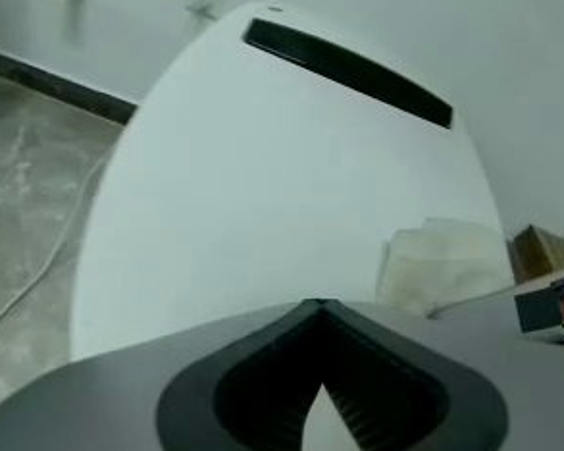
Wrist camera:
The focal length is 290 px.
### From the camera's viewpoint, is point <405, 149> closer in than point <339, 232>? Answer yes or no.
no

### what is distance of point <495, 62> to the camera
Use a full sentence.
By my estimate, point <495, 62> is 48.6 centimeters from the camera.

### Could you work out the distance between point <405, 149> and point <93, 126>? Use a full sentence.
A string stretched from point <405, 149> to point <93, 126> would measure 86.1 centimeters.

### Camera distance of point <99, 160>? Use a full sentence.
Looking through the camera, point <99, 160> is about 71.2 centimeters away.

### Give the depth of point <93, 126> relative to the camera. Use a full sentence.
Point <93, 126> appears at a camera distance of 75.8 centimeters.

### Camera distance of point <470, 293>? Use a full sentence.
Seen from the camera, point <470, 293> lies at a depth of 15.6 centimeters.

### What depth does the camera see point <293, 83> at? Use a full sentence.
In this image, the depth of point <293, 83> is roughly 27.5 centimeters.

